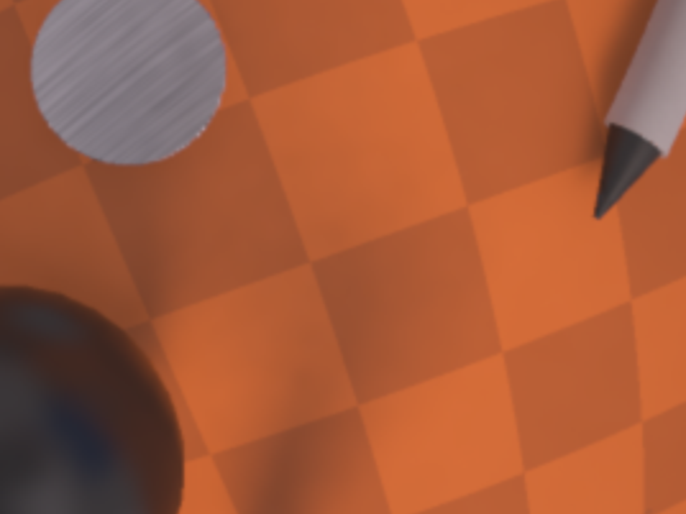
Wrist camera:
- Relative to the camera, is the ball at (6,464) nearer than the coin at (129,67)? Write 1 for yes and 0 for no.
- 1
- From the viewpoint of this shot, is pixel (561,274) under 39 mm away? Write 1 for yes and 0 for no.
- 0
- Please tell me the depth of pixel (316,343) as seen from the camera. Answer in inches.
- In camera coordinates, pixel (316,343) has a depth of 3.5 in.
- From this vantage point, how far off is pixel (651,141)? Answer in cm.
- Seen from the camera, pixel (651,141) lies at a depth of 8.0 cm.
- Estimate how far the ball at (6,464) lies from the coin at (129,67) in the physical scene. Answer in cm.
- distance from the coin at (129,67) to the ball at (6,464) is roughly 4.6 cm
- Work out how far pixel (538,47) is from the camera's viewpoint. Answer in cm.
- The distance from the camera to pixel (538,47) is 8.4 cm.
